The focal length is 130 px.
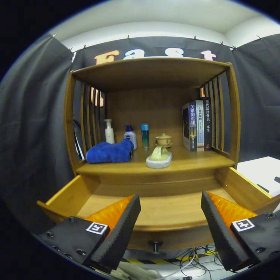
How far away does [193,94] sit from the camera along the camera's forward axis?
646mm

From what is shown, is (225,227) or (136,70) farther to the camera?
(136,70)

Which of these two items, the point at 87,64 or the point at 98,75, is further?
the point at 87,64

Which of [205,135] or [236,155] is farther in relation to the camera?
[205,135]

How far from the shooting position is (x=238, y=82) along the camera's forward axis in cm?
91.1

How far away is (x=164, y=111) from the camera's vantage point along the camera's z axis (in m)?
0.684

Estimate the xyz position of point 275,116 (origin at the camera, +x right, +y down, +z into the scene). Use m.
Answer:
(1.170, -0.281, 0.620)

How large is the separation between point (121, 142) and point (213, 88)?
1.620ft

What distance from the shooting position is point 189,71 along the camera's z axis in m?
0.398

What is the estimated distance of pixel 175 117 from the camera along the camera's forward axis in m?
0.682

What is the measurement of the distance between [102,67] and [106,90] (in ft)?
0.993

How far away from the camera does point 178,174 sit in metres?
0.469

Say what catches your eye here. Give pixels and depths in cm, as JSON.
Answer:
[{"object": "countertop", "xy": [190, 159], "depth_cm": 41.9}, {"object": "towel", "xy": [109, 152], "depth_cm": 45.1}]

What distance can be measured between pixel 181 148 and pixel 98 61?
4.101ft

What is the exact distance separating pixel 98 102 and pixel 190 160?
533mm

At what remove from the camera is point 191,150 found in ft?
1.741

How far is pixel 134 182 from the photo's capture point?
492 mm

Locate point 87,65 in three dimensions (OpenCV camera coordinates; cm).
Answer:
(-62.9, -88.5, 103.6)
